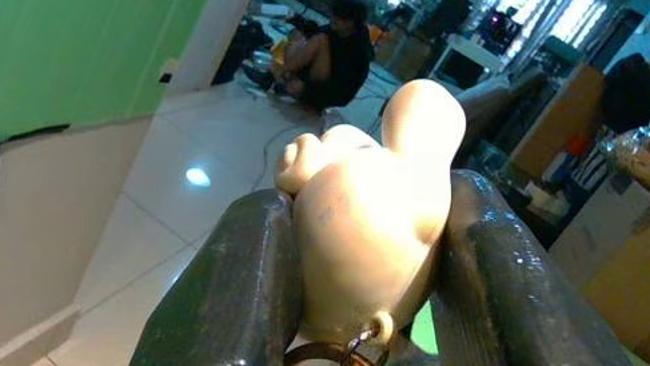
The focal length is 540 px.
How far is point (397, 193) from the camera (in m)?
0.083
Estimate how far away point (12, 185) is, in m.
0.663
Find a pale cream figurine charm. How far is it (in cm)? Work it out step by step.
Position in the image: (373, 205)
Opposite edges: (289, 194), (445, 224)
Apparent span = √((445 - 289)² + (224 - 194)²) = 159 px
True span ≈ 2.5 cm
Depth = focal length · true span / apparent span = 540 · 2.5 / 159 = 8.5 cm
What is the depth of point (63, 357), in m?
0.959
